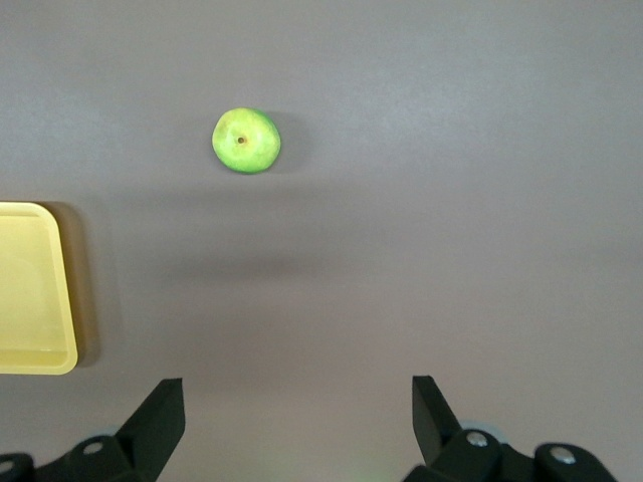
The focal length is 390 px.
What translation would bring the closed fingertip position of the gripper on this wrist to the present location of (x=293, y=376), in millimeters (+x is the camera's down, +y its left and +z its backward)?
(148, 36, -439)

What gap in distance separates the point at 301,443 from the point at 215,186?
433 mm

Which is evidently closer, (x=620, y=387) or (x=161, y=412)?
(x=161, y=412)

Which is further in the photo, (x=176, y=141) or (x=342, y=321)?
(x=342, y=321)

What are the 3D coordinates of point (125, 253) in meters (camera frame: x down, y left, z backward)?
(0.016, 0.291, -0.566)

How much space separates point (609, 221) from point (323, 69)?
43.6 cm

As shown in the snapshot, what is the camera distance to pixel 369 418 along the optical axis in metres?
0.615

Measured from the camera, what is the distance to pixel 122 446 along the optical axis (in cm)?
11.2

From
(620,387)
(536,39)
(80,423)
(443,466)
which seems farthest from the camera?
(80,423)

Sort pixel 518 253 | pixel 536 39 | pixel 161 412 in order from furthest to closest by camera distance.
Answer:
1. pixel 518 253
2. pixel 536 39
3. pixel 161 412

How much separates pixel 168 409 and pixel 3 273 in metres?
0.614

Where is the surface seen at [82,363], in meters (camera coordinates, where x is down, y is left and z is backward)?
(0.192, 0.384, -0.613)

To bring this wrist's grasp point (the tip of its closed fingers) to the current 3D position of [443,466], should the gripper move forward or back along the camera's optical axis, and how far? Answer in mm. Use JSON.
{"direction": "back", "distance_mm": 69}

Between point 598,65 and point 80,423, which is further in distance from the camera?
point 80,423

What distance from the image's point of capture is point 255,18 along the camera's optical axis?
1.588 feet

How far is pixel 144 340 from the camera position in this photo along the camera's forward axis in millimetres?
599

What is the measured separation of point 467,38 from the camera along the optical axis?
1.570ft

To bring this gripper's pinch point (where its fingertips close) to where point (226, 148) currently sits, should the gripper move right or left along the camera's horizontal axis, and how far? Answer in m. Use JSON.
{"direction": "left", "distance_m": 0.104}

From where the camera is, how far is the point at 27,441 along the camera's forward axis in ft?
2.148

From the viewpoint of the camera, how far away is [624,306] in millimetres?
553

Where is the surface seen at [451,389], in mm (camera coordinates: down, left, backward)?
(226, -197, -597)

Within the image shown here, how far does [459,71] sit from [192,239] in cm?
42.3

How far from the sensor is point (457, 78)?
49.0 cm

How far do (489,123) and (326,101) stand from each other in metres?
0.214

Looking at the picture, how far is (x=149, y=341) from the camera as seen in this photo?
599mm

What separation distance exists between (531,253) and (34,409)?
81.9 centimetres

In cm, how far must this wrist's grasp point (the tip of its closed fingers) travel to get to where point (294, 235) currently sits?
39.2
